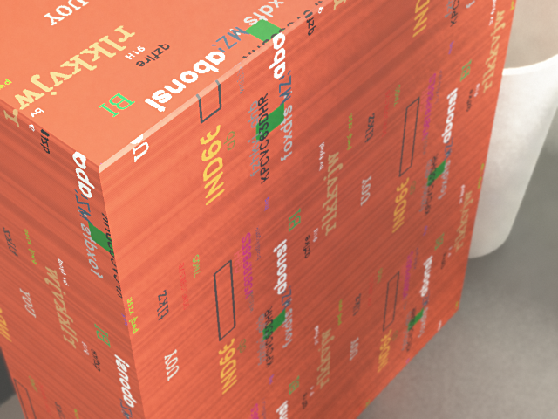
Operator: Farther one, the point at (517, 62) or the point at (143, 197)?
Robot: the point at (517, 62)
Operator: In this image, which is closer: the point at (117, 242) or the point at (240, 291)?
Robot: the point at (117, 242)
Operator: Can you estimate how far the point at (517, 62) is from the point at (13, 104)?
Robot: 263 millimetres
Operator: Verify: the point at (13, 104) has smaller depth from the camera than the point at (290, 140). Write 1 for yes and 0 for no.
Robot: 1
Operator: The point at (406, 156) is how far from the camera?
Robot: 318 millimetres
